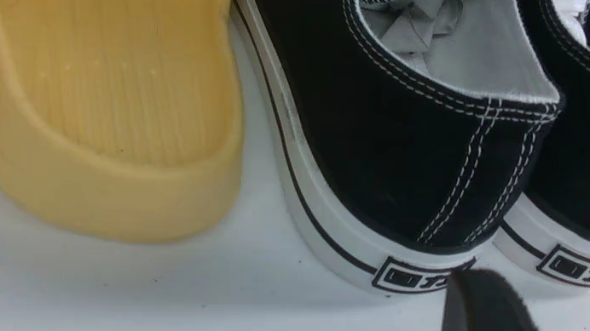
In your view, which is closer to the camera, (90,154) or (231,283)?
(90,154)

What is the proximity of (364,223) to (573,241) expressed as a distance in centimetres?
6.9

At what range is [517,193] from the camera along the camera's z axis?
0.22 m

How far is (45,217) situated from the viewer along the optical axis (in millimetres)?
214

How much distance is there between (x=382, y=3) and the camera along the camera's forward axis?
26.2 cm

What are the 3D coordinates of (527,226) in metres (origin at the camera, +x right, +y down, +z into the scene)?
(0.075, 0.020, 0.253)

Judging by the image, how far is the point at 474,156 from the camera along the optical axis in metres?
0.20

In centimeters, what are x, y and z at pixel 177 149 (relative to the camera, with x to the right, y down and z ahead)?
(-3.7, -0.5, 24.3)

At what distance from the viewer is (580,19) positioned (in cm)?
26.1

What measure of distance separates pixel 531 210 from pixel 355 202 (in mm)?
61

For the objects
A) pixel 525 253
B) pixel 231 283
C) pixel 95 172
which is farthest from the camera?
pixel 525 253

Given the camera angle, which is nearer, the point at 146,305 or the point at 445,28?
the point at 146,305

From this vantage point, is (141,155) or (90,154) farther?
(141,155)

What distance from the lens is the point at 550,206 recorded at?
0.25 m

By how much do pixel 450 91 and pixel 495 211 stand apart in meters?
0.04

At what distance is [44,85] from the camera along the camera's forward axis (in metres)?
0.24

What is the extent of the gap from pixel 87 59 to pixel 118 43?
0.01 meters

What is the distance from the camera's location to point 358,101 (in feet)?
0.73

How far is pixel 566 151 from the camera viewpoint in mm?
239

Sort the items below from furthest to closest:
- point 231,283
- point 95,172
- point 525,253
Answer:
1. point 525,253
2. point 231,283
3. point 95,172

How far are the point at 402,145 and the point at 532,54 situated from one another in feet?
0.19

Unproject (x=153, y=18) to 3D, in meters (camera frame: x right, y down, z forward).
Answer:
(-0.053, -0.055, 0.283)

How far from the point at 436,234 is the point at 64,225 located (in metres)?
0.10
